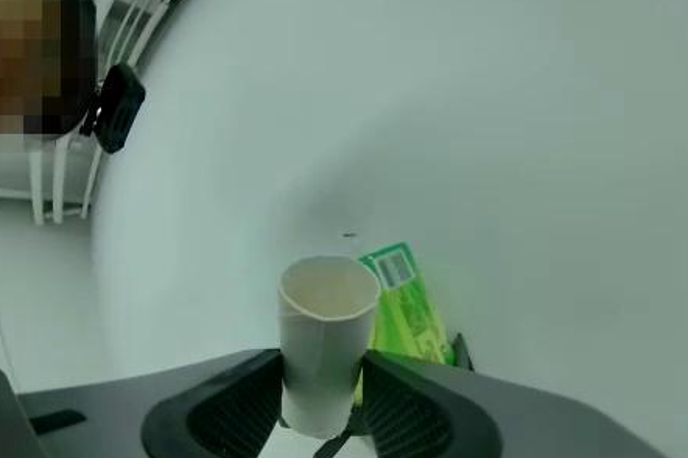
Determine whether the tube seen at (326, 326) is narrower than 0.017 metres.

No.

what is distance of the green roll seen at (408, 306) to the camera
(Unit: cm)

14.8 centimetres.

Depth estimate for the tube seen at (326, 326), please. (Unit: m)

0.090 metres.

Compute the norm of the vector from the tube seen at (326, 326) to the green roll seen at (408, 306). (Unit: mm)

82 millimetres.

